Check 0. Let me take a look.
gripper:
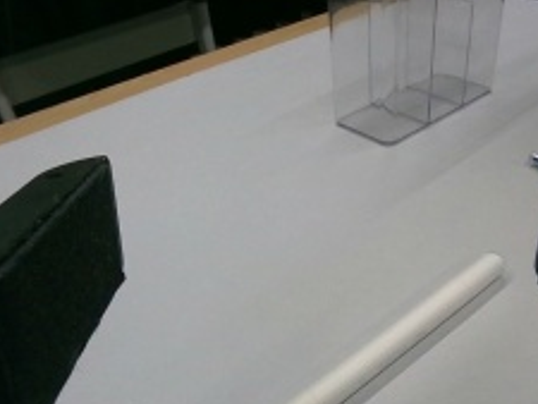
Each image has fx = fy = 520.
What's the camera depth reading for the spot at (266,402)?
Depth: 21.3 centimeters.
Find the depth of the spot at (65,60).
Close to 177.9 centimeters.
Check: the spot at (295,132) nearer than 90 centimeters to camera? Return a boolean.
true
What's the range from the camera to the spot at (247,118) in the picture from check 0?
I'd estimate 43.7 centimeters.
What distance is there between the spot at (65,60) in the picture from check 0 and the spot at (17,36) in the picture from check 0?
They're about 24.9 centimeters apart.
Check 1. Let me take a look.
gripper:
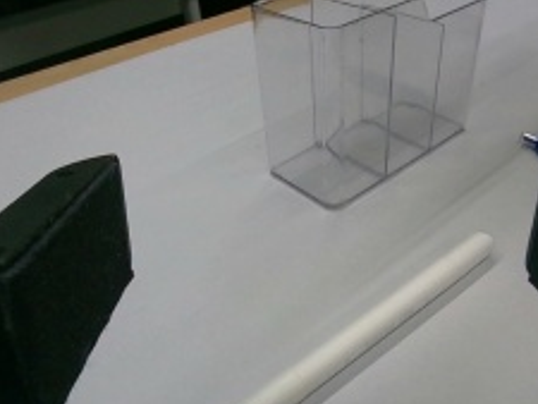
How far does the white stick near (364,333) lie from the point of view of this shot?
I'd estimate 20.9 centimeters.
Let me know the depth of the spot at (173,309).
The spot at (173,309) sits about 24.3 centimeters away.
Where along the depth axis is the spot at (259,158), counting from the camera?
Approximately 33.9 centimeters.
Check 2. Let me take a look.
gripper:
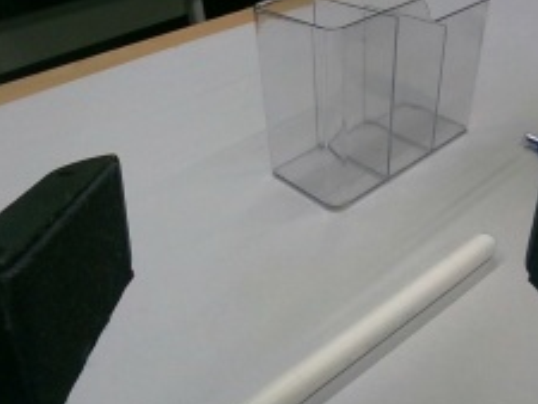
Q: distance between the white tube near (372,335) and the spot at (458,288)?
Approximately 5.4 centimeters.
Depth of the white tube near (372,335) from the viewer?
It's 20.9 centimeters away.
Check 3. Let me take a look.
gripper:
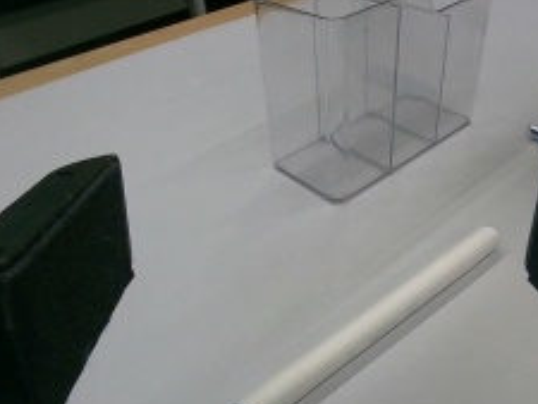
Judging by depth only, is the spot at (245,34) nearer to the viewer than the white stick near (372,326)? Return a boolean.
false
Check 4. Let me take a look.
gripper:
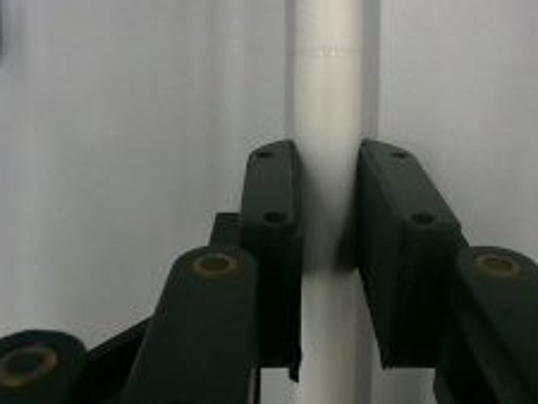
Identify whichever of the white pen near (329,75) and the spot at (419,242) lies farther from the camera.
The white pen near (329,75), by depth.
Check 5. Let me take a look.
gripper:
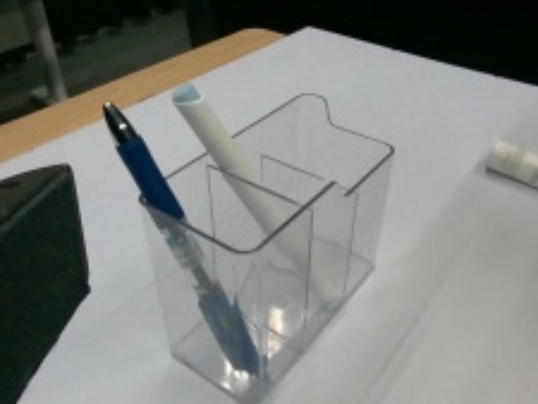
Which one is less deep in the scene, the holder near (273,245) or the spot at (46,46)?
Looks like the holder near (273,245).
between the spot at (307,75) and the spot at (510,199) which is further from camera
the spot at (307,75)
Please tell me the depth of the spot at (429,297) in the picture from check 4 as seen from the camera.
It's roughly 7.2 centimeters from the lens.
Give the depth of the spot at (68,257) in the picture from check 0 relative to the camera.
The depth is 8.1 centimeters.
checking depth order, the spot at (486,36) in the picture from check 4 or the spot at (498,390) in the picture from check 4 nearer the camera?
It looks like the spot at (498,390) in the picture from check 4 is nearer.
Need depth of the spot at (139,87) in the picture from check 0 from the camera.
57.0 centimeters.
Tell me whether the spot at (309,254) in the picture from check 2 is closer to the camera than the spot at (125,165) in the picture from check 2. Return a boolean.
true
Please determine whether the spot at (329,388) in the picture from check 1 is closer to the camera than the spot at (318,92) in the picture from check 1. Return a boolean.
true
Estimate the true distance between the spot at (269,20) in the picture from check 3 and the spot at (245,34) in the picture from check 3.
Best guess: 26.4 centimeters.
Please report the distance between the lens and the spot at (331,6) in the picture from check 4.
The depth is 9.1 centimeters.
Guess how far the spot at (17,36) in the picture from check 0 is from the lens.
Approximately 187.3 centimeters.
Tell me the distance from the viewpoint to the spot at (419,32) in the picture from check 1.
About 26.2 centimeters.
